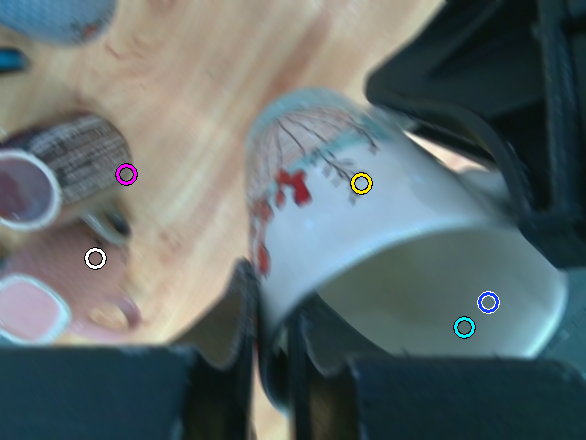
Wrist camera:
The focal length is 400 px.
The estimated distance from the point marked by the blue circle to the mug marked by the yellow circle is 75 millimetres.
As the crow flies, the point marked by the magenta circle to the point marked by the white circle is 61 millimetres.
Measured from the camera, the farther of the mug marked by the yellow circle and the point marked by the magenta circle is the point marked by the magenta circle.
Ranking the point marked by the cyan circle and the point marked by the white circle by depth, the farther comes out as the point marked by the white circle.
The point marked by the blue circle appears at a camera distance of 144 millimetres.
